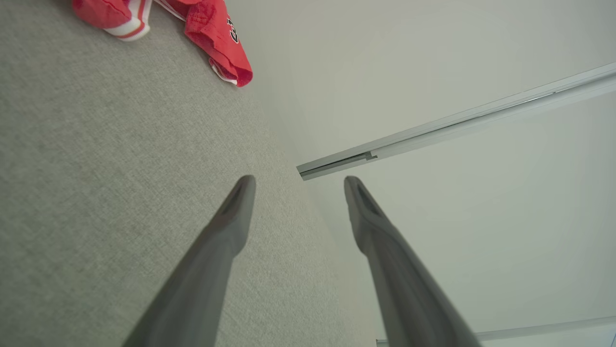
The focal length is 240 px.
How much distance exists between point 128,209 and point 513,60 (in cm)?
80.2

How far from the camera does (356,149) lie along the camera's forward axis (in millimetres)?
739

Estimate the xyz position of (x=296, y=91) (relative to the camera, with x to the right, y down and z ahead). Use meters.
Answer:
(-0.032, -0.214, 0.671)

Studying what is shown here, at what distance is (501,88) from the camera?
59.6 centimetres

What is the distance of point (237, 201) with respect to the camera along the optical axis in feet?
0.29

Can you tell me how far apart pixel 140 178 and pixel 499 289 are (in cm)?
131.5

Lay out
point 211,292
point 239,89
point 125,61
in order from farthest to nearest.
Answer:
point 239,89
point 125,61
point 211,292

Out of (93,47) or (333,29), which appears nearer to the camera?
(93,47)

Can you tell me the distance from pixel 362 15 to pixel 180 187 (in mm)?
582

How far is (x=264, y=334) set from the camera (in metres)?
0.22

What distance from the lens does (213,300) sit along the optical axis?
0.209ft

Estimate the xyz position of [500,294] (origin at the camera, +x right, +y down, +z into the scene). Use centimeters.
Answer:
(81.6, 54.1, 96.4)

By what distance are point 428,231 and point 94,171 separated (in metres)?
0.94

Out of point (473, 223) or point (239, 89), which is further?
point (473, 223)

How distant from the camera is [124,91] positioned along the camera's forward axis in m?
0.17

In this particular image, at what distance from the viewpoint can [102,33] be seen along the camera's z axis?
16.3cm

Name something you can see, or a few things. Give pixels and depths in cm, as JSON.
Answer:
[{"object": "garment", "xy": [211, 29], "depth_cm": 24.0}]

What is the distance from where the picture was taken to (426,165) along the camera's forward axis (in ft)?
2.40
